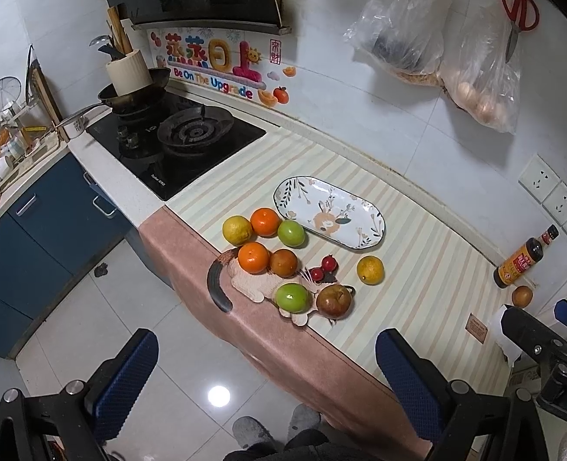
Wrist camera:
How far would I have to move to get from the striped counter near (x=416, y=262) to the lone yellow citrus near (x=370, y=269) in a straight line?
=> 16.3 cm.
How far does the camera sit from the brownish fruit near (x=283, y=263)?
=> 50.8 cm.
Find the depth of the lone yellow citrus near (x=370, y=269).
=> 51.0 cm.
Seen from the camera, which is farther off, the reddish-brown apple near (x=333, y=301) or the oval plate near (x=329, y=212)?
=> The oval plate.
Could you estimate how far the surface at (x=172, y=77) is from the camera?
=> 102.7 cm.
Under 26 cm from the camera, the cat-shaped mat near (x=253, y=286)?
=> No.
